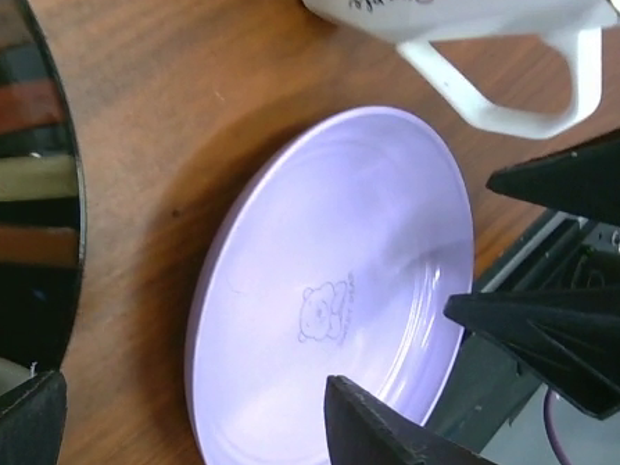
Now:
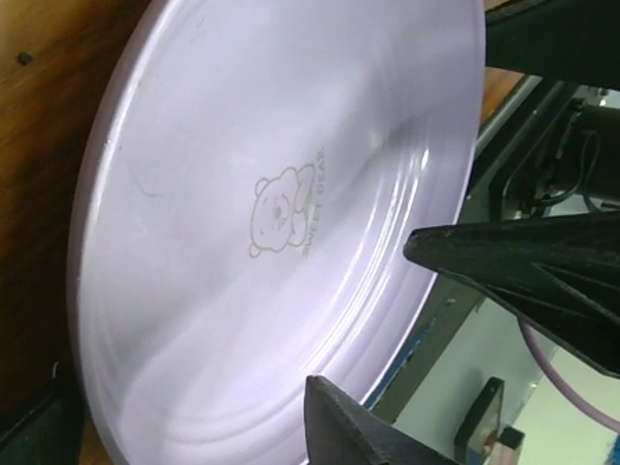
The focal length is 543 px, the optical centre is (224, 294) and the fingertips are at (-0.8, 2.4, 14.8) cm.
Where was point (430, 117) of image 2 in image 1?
[439, 253]
